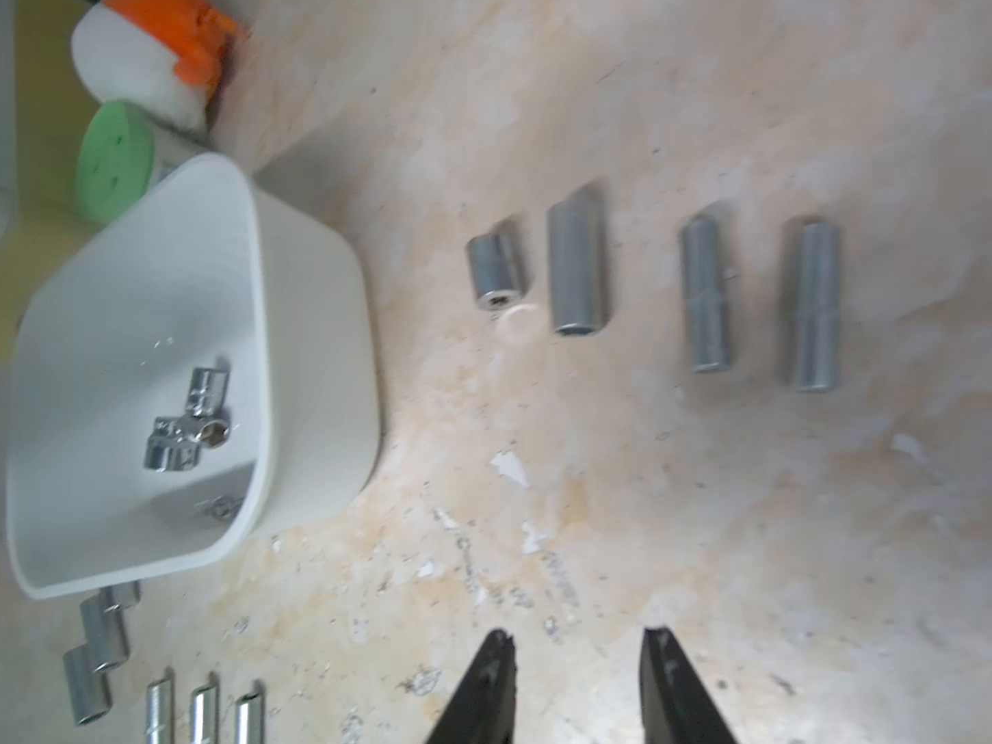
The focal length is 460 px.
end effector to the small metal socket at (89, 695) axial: 14 centimetres
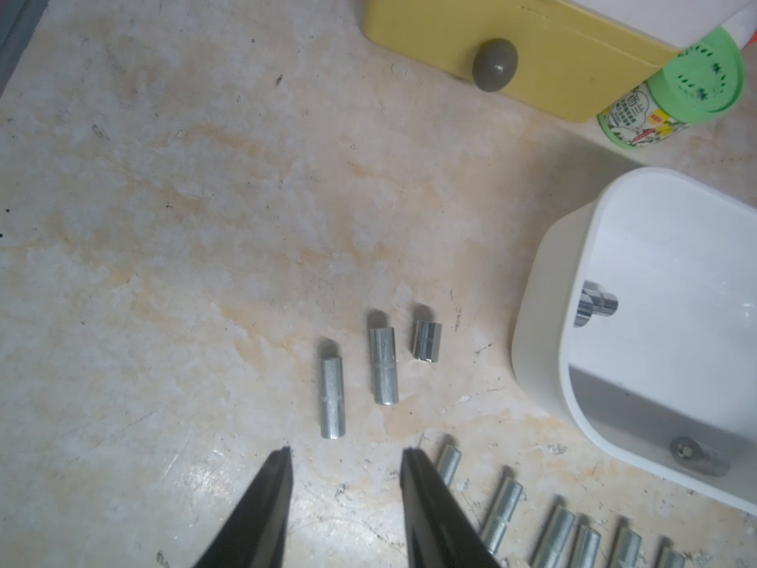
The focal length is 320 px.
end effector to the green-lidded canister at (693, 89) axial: 19 centimetres
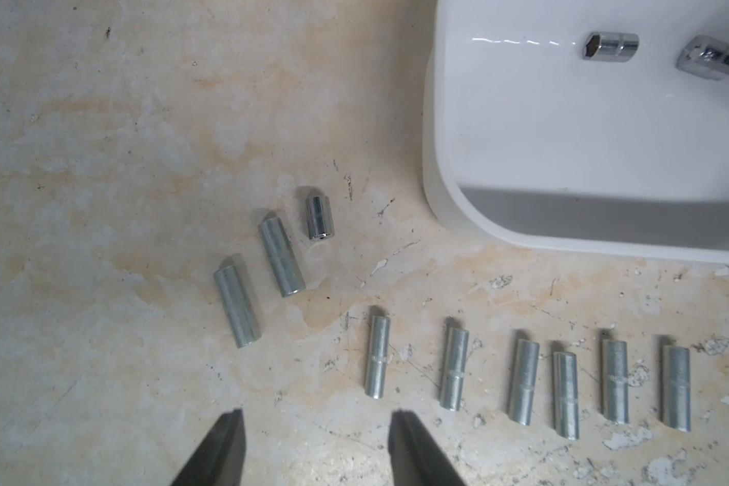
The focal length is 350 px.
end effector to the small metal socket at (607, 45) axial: 21 centimetres
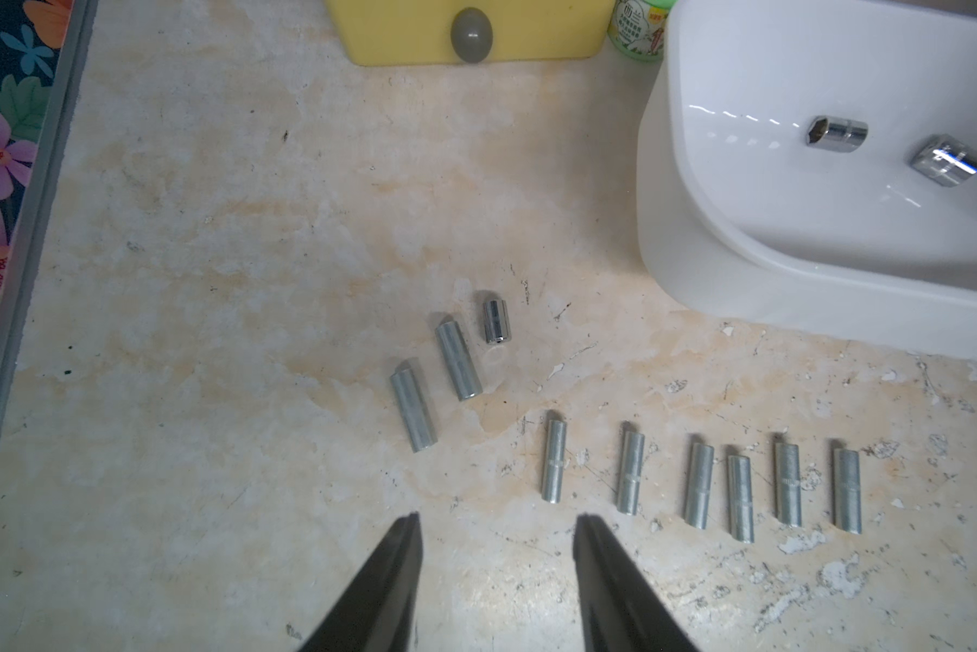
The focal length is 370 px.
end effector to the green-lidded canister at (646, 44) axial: 27 centimetres
